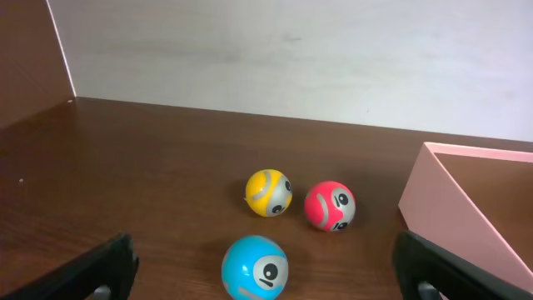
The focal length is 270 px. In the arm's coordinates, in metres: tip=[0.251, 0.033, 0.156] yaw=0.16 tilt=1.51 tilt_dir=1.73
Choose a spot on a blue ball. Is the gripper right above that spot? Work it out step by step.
Blue ball: pixel (256, 267)
Going straight down, the gripper lands: below the picture
Offset right in the picture ≈ -0.002 m
Offset up in the picture ≈ 0.077 m
Picture right, in the arm's axes = (cos(yaw), sin(yaw)) = (cos(0.16), sin(0.16)) = (0.987, 0.159)
Picture up, in the arm's axes = (-sin(yaw), cos(yaw)) = (-0.159, 0.987)
Move = offset right × picture right + offset up × picture up = -0.002 × (0.987, 0.159) + 0.077 × (-0.159, 0.987) = (-0.014, 0.076) m
Target = tip + move = (0.251, 0.033) + (-0.014, 0.076) = (0.237, 0.109) m
Distance to move = √((-0.014)² + 0.076²) = 0.077 m
Lined up (within 0.02 m)? 0.077 ≥ 0.02, so no
